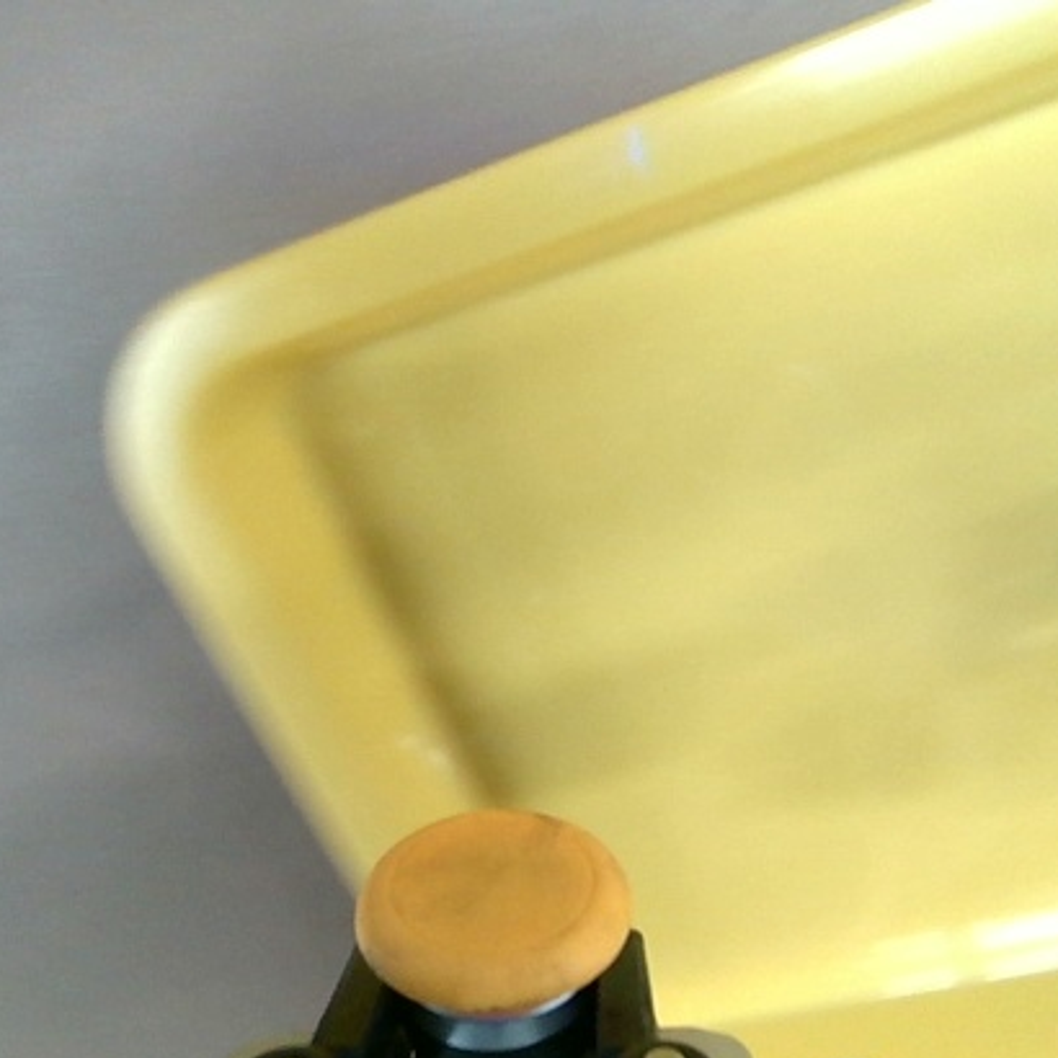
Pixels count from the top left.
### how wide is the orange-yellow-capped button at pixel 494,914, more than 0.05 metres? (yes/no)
no

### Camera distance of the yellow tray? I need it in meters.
I'd say 0.215 metres.

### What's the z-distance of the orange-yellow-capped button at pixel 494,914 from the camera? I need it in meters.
About 0.141 metres.

